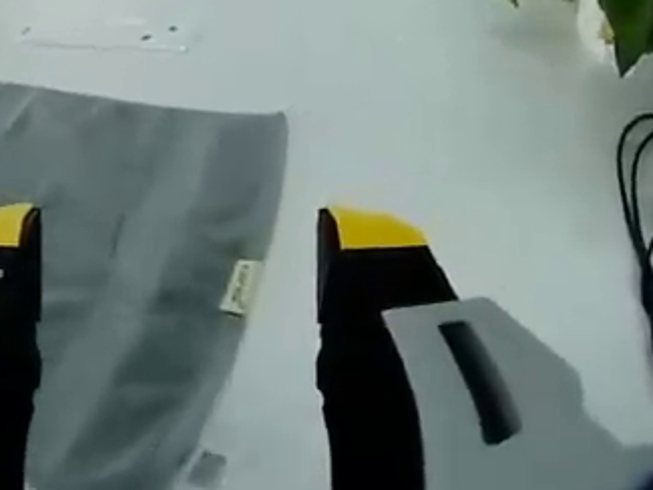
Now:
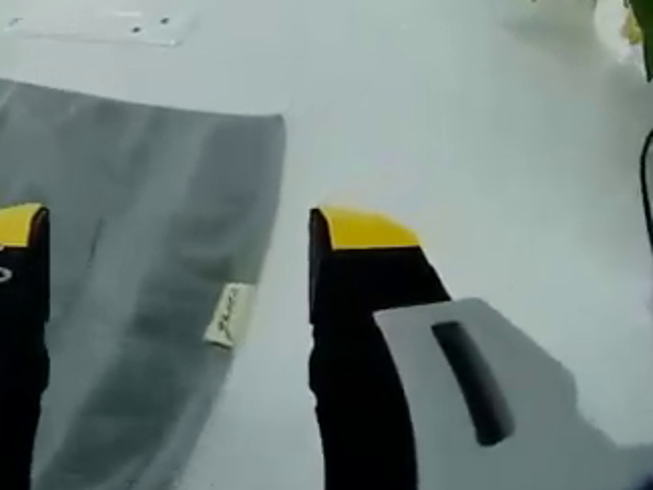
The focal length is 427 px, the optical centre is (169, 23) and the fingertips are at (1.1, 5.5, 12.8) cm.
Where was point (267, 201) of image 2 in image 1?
[272, 190]
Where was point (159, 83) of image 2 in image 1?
[171, 86]
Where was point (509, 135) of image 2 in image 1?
[493, 131]
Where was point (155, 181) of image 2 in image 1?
[168, 177]
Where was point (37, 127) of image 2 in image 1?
[58, 129]
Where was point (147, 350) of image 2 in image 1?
[169, 324]
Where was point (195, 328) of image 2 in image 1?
[212, 302]
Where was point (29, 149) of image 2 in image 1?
[51, 150]
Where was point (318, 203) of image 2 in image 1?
[326, 204]
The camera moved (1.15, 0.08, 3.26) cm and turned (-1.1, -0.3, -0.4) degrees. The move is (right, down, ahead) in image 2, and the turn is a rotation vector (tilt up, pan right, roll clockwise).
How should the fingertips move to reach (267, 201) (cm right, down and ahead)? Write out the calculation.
In image 1: (272, 190)
Lens distortion: noticeable, but triangulation still works here
With the camera's turn undone = (272, 190) rotated by (1.1, 0.3, 0.4) degrees = (272, 182)
Disparity in y = 182 - 201 = -19 px
Pixels from centre = 182 - 23 = 159 px
Depth = (focal length × move down - pixels from centre × move ahead) / disparity = (427 × 0.08 - 159 × 3.26) / (-19) = (34.16 - 518.34) / (-19) = -484.18 / (-19) = 25.5 cm
Right of the camera ≈ 6.4 cm
Down from the camera ≈ 11.6 cm
From the fingertips = (right, down, depth) - fingertips = (6.4, 11.6, 25.5) - (1.1, 5.5, 12.8) = (5.3, 6.1, 12.7) cm
Would the fingertips close on that exact spot? no
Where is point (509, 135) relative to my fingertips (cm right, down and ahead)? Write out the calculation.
In image 1: (493, 131)
Lens distortion: too large to triangulate
Depth ≈ 23.4 cm
Right of the camera ≈ 25.3 cm
Down from the camera ≈ 8.3 cm
From the fingertips = (right, down, depth) - fingertips = (25.3, 8.3, 23.4) - (1.1, 5.5, 12.8) = (24.2, 2.8, 10.6) cm
Would the fingertips close on that exact spot? no
